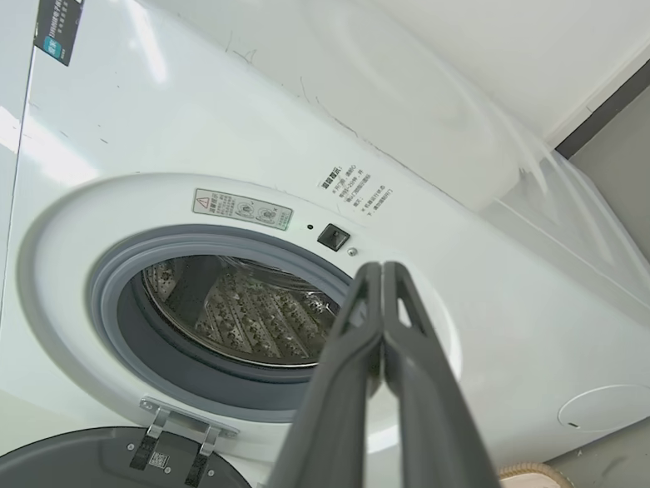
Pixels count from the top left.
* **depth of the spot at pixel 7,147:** 0.343 m
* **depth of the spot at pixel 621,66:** 0.734 m
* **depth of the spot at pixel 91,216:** 0.391 m
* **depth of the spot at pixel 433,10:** 0.744 m
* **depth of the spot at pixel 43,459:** 0.530 m
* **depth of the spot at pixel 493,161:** 0.446 m
